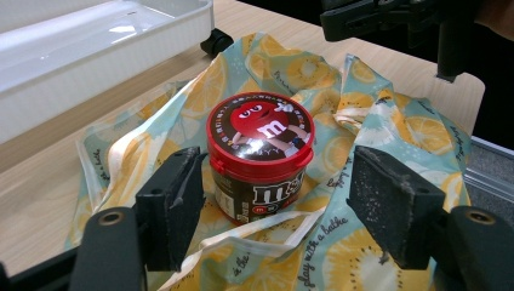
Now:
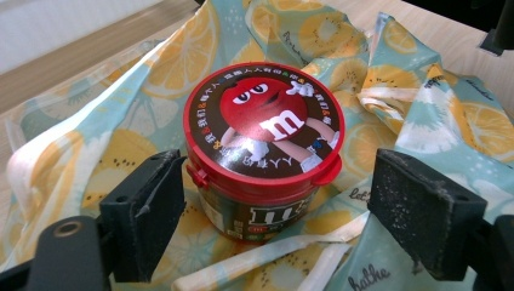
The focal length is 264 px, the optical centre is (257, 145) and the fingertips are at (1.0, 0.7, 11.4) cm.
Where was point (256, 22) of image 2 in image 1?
[253, 65]
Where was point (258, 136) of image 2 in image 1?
[256, 136]
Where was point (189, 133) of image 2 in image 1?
[211, 137]
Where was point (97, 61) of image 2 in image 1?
[129, 99]
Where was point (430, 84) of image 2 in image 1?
[379, 102]
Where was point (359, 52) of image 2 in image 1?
[334, 84]
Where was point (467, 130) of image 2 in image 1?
[405, 132]
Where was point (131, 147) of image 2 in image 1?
[168, 151]
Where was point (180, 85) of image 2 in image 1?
[201, 109]
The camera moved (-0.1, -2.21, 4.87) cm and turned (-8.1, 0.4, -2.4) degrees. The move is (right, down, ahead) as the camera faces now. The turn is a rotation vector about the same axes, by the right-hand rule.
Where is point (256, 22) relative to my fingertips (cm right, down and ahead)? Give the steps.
Same point in image 1: (253, 65)
Lens distortion: small
Corrected for the turn = (253, 65) rotated by (8.1, -0.4, 2.4) degrees = (255, 22)
Disparity in x = 255 - 256 = -1 px, too small to triangulate
Depth ≈ 18.0 cm
Right of the camera = (x - centre x) · depth / focal length = (256 - 257) · 18.0 / 264 = -0.1 cm
Down from the camera = (y - centre y) · depth / focal length = (22 - 145) · 18.0 / 264 = -8.4 cm
From the fingertips = (right, down, depth) - fingertips = (-0.1, -8.4, 18.0) - (1.0, 0.7, 11.4) = (-1.1, -9.1, 6.6) cm
Would closing now pinch that exact spot? no
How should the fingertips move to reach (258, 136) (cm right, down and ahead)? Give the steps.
Same point in image 1: (256, 136)
Lens distortion: small
Corrected for the turn = (256, 136) rotated by (8.1, -0.4, 2.4) degrees = (255, 98)
Disparity in y = 98 - 136 = -38 px
Pixels from centre = 98 - 145 = -47 px
Depth = (focal length · move down - pixels from centre · move ahead) / disparity = (264 · (-2.21) - (-47) · 4.87) / (-38) = (-583.44 - (-228.89)) / (-38) = -354.55 / (-38) = 9.3 cm
Right of the camera = (x - centre x) · depth / focal length = (258 - 257) · 9.3 / 264 = 0.0 cm
Down from the camera = (y - centre y) · depth / focal length = (136 - 145) · 9.3 / 264 = -0.3 cm
From the fingertips = (right, down, depth) - fingertips = (0.0, -0.3, 9.3) - (1.0, 0.7, 11.4) = (-1.0, -1.0, -2.1) cm
Would closing now pinch that exact spot? maybe
